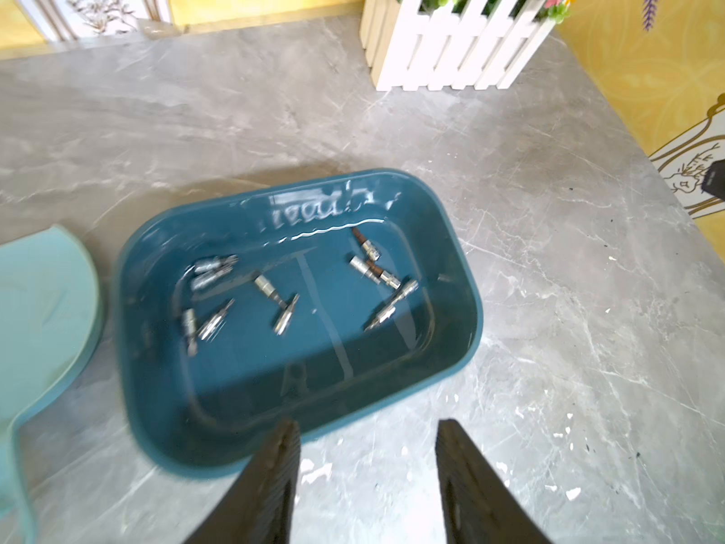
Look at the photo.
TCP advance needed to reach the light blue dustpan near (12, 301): 12.9 centimetres
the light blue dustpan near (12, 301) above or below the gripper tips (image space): Above
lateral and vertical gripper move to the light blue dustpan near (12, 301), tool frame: 26.4 centimetres left and 3.8 centimetres down
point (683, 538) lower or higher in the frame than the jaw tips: Lower
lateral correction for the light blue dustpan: Left
